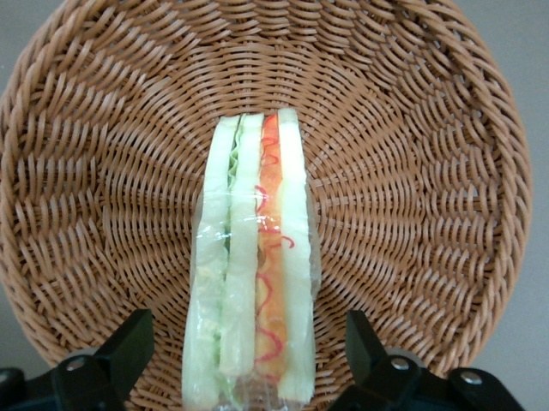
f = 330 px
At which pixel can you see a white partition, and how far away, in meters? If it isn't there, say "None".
None

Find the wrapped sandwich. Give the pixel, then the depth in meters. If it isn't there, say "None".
(253,274), 0.135 metres

